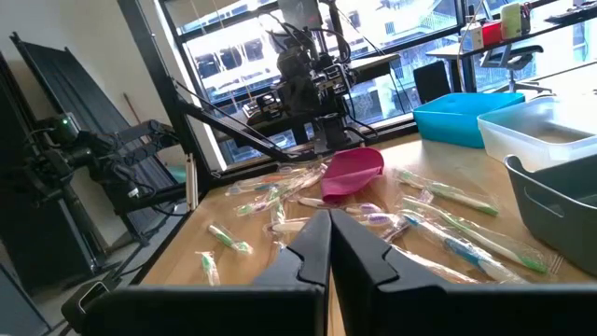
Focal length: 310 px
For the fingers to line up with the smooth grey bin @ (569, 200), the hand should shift 20.1 cm to the right.
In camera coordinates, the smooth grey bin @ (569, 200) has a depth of 24.2 cm.
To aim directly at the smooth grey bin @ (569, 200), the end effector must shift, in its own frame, down.
